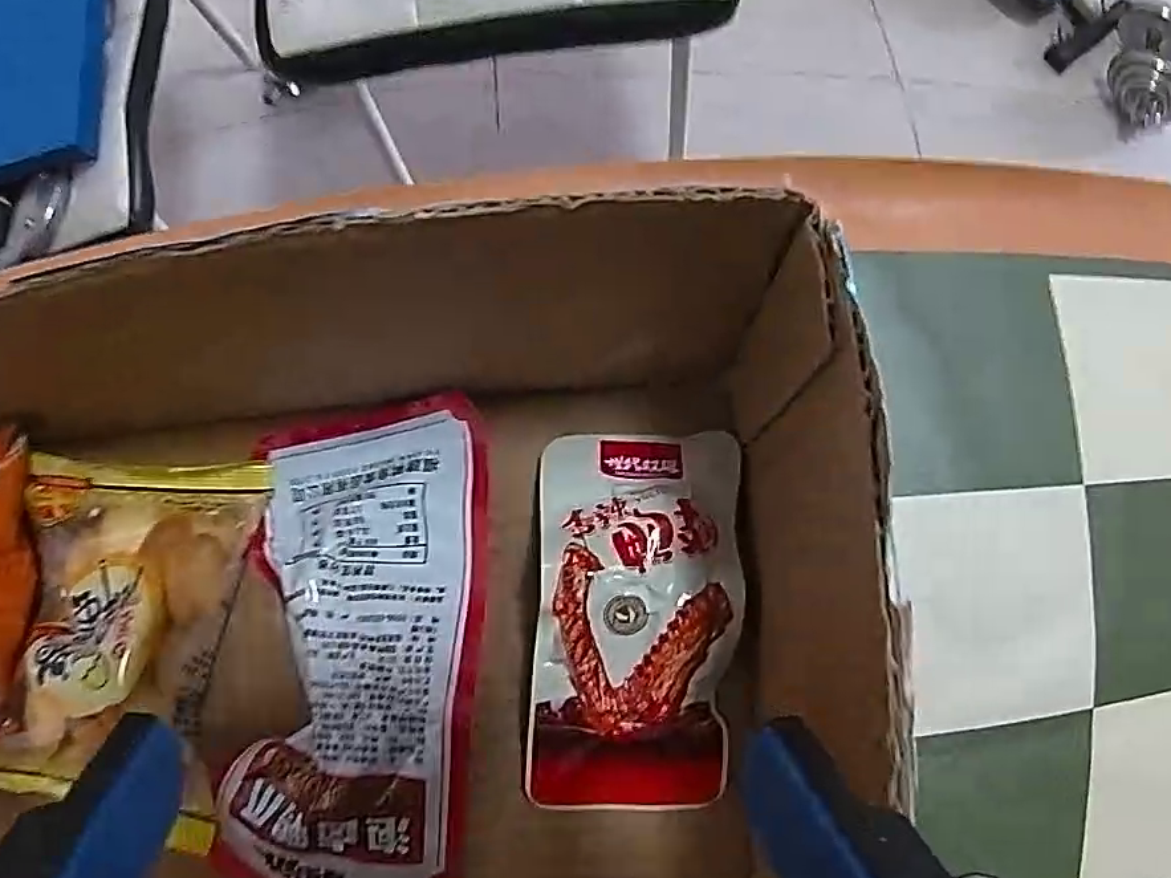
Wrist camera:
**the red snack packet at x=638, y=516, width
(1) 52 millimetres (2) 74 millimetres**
1

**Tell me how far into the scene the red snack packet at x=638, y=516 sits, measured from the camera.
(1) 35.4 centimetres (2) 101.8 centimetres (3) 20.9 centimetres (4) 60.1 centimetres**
3

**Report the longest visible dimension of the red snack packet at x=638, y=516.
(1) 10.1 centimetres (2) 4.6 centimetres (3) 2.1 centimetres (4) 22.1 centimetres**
1

